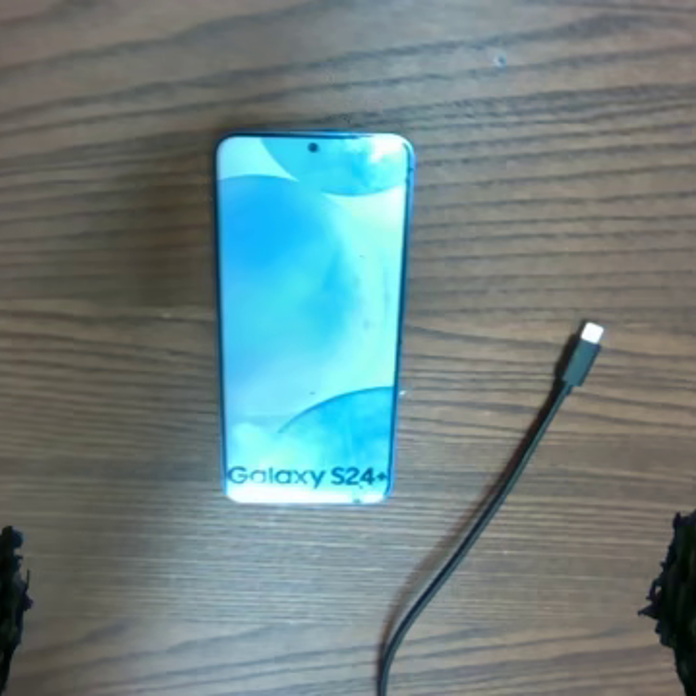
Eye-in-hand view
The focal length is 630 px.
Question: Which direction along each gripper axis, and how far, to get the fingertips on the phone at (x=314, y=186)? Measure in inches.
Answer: 0.1 inches left, 0.9 inches up, 6.7 inches forward

